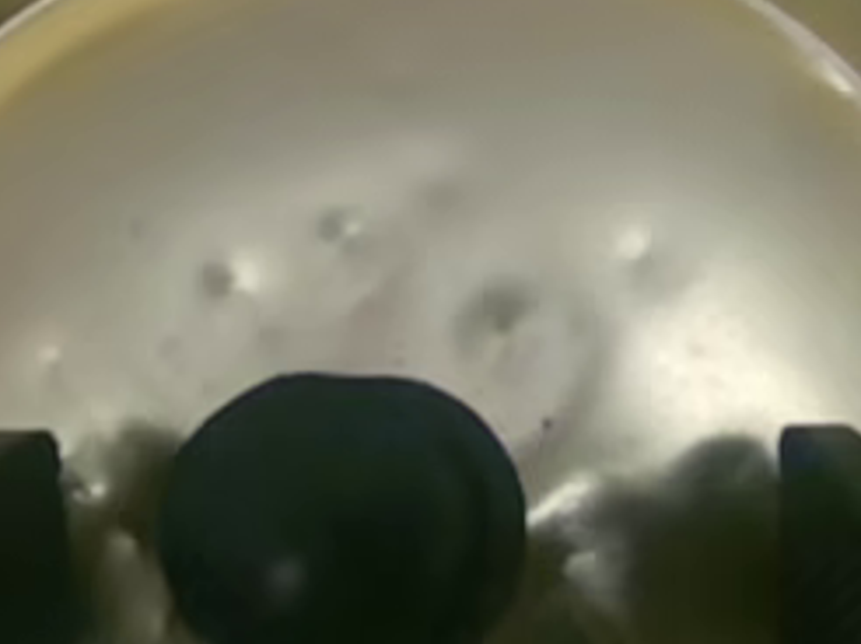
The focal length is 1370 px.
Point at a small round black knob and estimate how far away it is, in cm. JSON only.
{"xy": [348, 526], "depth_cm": 10.1}
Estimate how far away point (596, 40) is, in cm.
14.2
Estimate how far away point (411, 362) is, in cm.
12.7
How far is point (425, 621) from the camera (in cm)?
10.3
